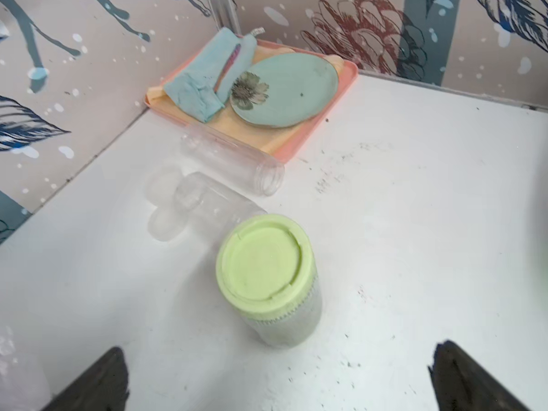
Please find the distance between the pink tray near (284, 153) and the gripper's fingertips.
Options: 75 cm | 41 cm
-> 41 cm
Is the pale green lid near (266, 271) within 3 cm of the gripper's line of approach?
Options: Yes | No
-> No
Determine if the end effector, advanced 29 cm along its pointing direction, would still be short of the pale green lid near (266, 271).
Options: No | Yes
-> No
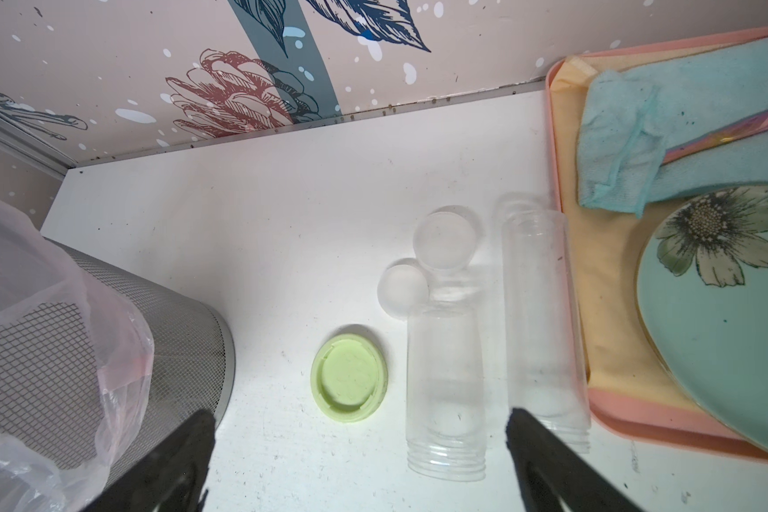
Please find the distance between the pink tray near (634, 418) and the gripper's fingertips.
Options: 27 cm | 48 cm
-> 27 cm
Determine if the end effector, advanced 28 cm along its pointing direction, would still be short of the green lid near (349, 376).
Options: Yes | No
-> No
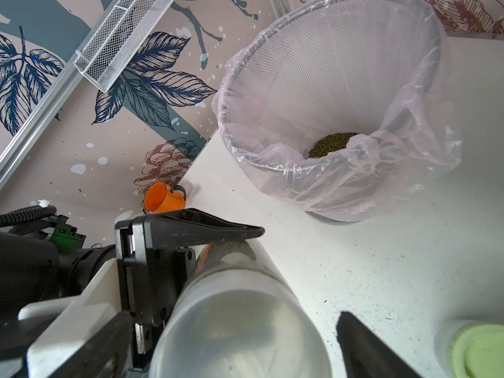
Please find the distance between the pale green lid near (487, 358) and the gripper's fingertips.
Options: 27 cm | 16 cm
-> 27 cm
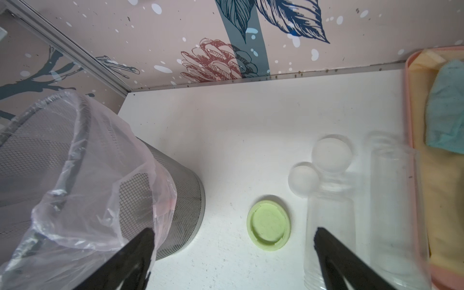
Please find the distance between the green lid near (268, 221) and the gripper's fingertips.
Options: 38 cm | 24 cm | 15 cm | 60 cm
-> 24 cm
